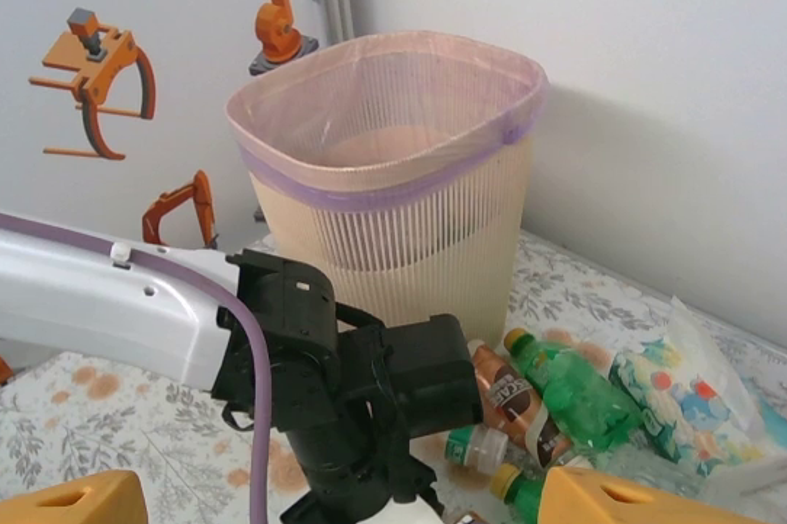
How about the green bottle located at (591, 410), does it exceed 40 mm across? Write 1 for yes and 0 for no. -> 1
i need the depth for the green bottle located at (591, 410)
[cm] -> ~51.3 cm
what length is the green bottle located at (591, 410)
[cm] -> ~15.8 cm
